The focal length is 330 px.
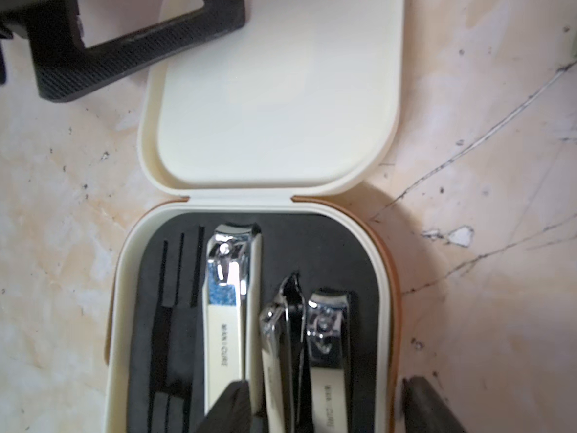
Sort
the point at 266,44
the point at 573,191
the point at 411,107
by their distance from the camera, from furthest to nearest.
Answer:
the point at 266,44 → the point at 411,107 → the point at 573,191

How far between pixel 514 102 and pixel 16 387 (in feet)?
0.848

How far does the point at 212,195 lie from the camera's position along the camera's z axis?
0.122 meters

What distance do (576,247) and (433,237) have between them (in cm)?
3.9

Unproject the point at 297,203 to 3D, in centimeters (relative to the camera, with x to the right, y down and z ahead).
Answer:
(0.3, -0.4, 10.8)

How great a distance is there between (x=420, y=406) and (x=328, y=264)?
4.4 cm

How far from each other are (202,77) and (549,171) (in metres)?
0.135

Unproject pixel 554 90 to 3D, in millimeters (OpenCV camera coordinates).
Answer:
(82, -36, 94)

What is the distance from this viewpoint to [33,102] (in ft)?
0.676

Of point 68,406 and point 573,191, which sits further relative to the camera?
point 68,406

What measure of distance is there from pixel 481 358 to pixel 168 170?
13.8 centimetres

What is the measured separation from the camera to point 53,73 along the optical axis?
12.6 cm

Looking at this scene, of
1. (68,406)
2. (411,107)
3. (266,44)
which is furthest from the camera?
(68,406)

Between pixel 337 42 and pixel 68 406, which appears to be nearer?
pixel 337 42

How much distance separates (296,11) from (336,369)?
124 mm

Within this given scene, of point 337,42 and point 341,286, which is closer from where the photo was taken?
point 341,286

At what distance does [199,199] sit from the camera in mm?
124

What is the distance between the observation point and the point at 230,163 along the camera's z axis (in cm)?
13.7

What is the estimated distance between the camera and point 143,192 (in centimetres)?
16.1

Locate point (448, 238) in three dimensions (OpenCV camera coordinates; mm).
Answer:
(52, 7, 103)

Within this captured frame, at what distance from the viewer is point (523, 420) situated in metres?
0.089

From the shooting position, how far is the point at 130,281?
0.432ft

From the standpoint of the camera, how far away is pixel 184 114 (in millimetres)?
150
